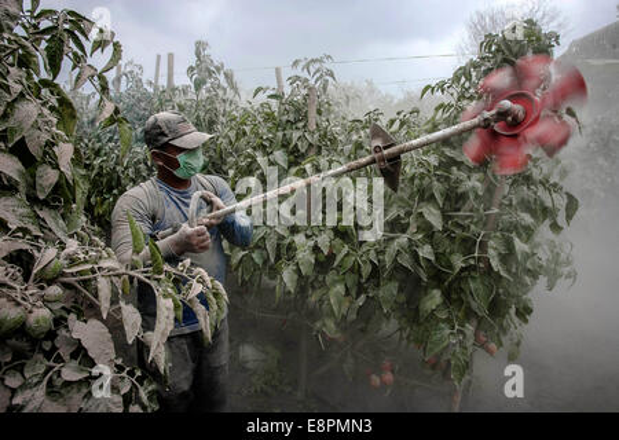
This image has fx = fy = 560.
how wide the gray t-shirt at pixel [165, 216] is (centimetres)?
50.2 centimetres
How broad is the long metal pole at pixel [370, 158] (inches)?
1.0 inches
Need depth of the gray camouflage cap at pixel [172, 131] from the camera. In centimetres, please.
208.2 centimetres
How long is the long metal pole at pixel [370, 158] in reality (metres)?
1.143 metres
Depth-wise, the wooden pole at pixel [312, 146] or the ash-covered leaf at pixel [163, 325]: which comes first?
the ash-covered leaf
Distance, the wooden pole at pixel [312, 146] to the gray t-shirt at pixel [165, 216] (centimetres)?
93.8 centimetres
